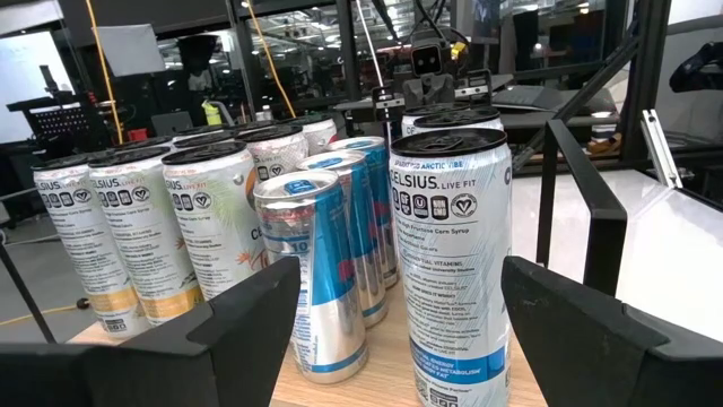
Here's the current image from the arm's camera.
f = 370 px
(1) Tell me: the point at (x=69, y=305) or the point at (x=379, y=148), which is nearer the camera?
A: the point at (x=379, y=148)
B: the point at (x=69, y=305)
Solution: A
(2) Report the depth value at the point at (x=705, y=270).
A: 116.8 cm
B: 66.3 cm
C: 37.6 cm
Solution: C
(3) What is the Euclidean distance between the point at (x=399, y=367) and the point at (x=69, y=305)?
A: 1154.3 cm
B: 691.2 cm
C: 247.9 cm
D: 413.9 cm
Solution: C
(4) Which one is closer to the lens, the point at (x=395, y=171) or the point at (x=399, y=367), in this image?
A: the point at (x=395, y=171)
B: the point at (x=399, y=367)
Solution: A
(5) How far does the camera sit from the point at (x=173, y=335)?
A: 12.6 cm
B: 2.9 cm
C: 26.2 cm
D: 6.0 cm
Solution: D
